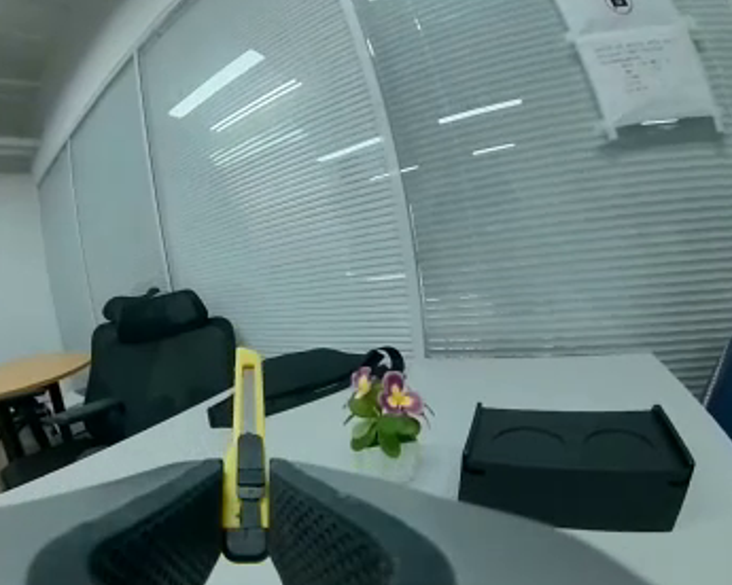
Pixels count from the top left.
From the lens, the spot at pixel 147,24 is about 1.086 m away.
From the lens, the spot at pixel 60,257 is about 1.874 m away.
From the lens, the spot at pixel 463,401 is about 0.623 m away.
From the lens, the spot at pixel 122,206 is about 1.368 m away.
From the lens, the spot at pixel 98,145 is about 1.393 m away.
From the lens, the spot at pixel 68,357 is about 1.292 m away.
